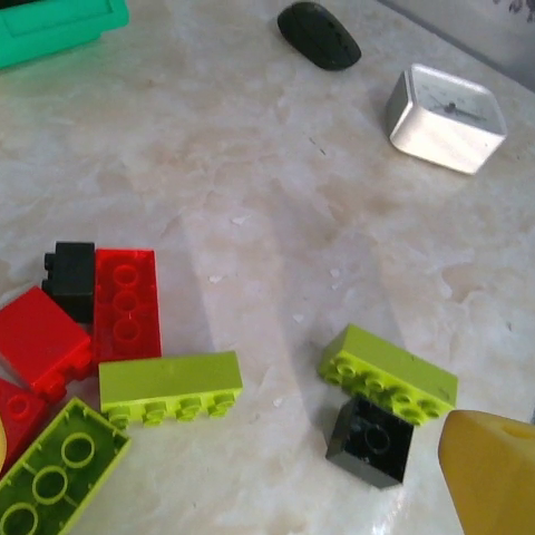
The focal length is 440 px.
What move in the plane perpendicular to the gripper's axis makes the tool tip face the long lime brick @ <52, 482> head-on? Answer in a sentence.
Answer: Centering the claw on the long lime brick @ <52, 482> means moving it 67 millimeters to the left and 81 millimeters down.
